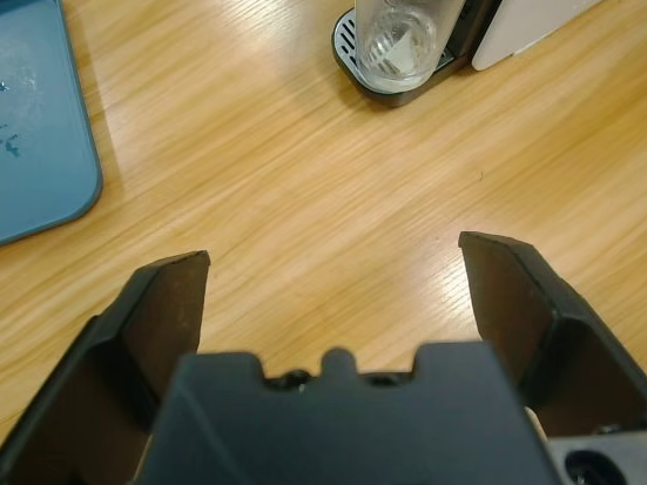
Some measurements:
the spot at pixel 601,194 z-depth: 28.3 cm
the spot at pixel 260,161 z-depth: 29.6 cm
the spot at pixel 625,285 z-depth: 26.5 cm
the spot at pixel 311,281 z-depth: 27.1 cm
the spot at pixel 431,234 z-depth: 27.8 cm
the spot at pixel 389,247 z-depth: 27.6 cm
